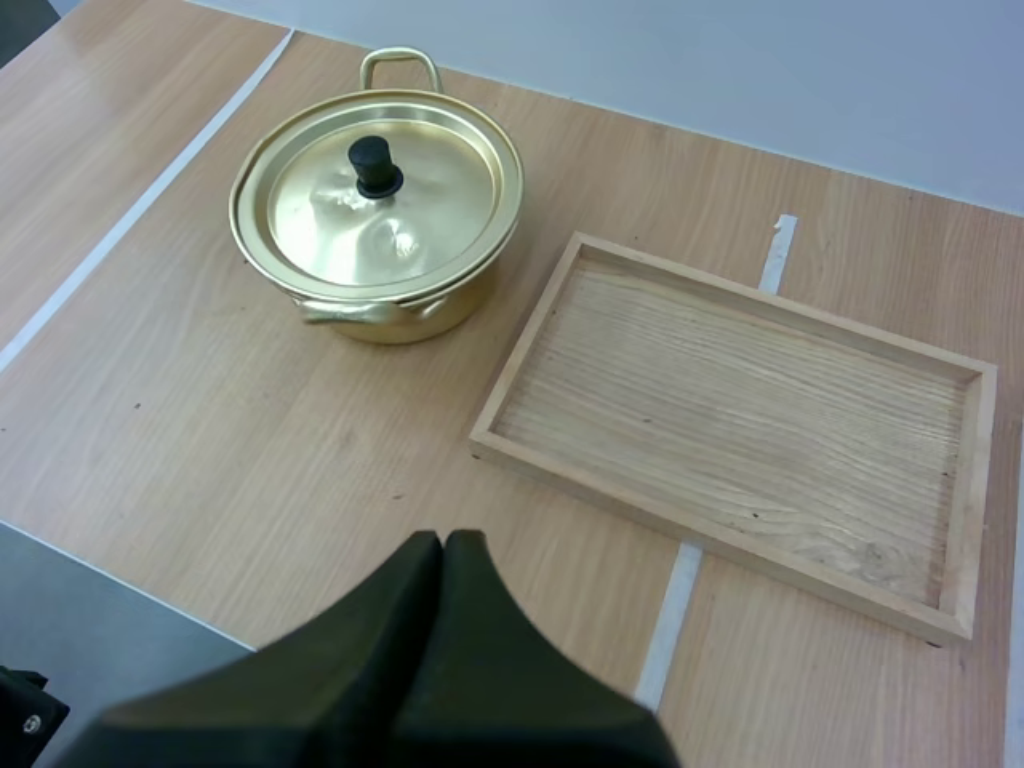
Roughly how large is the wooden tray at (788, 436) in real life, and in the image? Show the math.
Real size ≈ 26.2 cm
Opposite edges: (525, 326), (983, 512)
Size in the image = √((983 − 525)² + (512 − 326)²) = 494 px
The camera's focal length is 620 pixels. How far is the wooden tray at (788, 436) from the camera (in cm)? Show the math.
Distance = focal length × real size / size in the image = 620 × 26.2 / 494 = 32.9 cm
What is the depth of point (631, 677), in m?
0.305
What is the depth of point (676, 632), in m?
0.314
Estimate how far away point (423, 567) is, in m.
0.098
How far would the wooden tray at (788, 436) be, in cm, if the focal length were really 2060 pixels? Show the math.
Distance = focal length × real size / size in the image = 2060 × 26.2 / 494 = 109.3 cm
